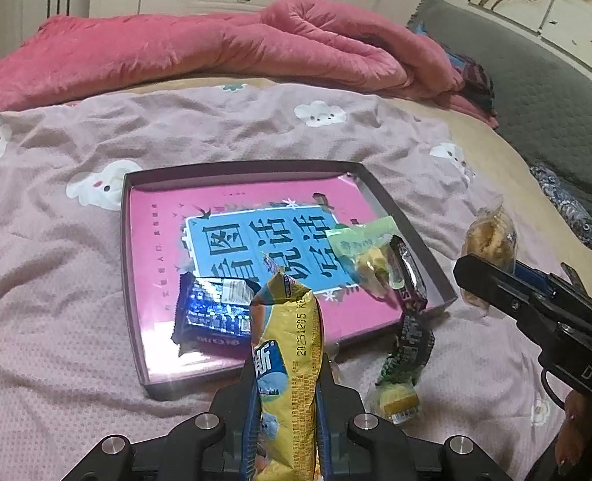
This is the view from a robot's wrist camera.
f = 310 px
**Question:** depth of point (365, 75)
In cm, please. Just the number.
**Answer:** 77.7

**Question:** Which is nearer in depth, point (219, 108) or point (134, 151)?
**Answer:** point (134, 151)

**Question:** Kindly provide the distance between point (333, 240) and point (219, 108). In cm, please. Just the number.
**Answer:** 29.9

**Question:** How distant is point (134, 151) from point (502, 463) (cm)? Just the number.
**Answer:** 53.9

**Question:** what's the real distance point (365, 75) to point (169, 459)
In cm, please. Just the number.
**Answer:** 91.9

